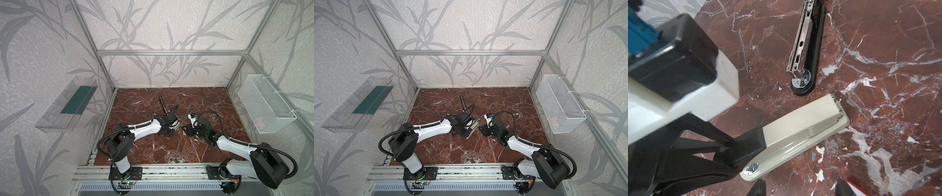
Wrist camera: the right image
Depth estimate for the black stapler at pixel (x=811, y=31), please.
23.5 cm
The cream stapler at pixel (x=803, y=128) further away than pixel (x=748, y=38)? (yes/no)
no
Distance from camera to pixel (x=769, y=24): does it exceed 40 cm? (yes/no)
no
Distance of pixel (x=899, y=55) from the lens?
17.6 cm
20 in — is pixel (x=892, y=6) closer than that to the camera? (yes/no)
yes
